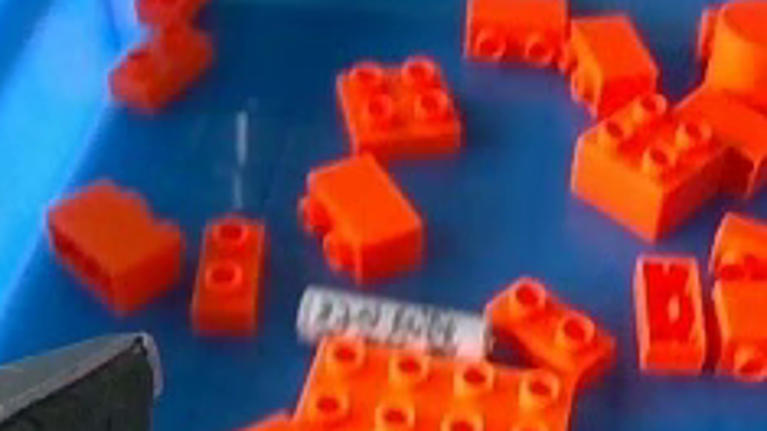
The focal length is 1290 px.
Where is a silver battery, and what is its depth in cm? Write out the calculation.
Pixel: (331, 311)
Endpoints: (298, 313), (483, 332)
Apparent size = √((483 − 298)² + (332 − 313)²) = 186 px
Actual size ≈ 4.2 cm
Distance from the camera = focal length × actual size ÷ apparent size = 1290 × 4.2 ÷ 186 = 29.1 cm
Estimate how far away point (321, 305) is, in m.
0.292
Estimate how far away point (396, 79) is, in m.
0.350
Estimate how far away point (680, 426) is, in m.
0.287
